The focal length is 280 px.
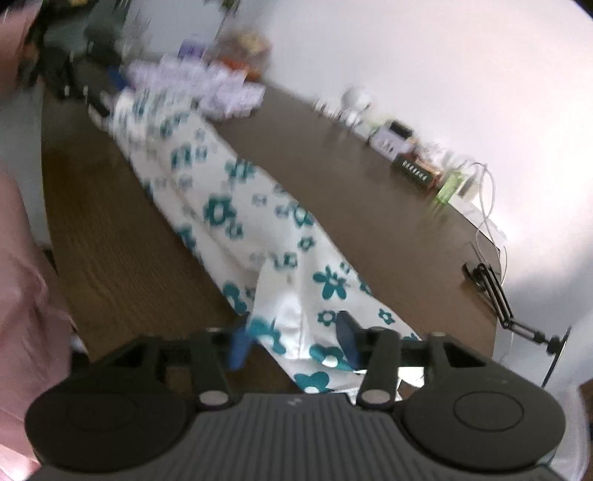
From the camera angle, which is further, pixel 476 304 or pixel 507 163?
pixel 507 163

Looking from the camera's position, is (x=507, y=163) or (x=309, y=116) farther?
(x=309, y=116)

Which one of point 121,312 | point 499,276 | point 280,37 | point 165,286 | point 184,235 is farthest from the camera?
point 280,37

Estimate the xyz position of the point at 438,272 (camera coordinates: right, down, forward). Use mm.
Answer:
(189, 31, 338)

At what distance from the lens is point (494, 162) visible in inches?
20.63

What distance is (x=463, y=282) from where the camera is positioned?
0.348m

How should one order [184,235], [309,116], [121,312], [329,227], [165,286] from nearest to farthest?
[121,312], [165,286], [184,235], [329,227], [309,116]

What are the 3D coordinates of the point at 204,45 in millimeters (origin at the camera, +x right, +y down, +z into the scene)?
(-366, -792, 805)

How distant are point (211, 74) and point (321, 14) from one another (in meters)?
0.510

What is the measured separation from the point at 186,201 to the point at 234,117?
311 millimetres

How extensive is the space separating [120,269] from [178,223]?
69 millimetres

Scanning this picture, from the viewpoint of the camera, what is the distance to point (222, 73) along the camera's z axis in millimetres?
507

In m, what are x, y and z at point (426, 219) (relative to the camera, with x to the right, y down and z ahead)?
(0.230, -0.055, 0.456)

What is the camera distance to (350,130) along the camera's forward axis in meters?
0.710

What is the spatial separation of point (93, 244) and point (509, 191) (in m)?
0.772

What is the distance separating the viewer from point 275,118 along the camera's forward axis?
21.95 inches

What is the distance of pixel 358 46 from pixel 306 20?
0.783ft

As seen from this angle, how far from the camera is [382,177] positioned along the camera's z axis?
0.519 m

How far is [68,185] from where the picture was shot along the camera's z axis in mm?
210

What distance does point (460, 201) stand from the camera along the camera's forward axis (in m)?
0.573

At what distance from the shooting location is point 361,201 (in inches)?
15.63

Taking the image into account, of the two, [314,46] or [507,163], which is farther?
[314,46]

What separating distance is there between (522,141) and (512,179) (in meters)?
0.100
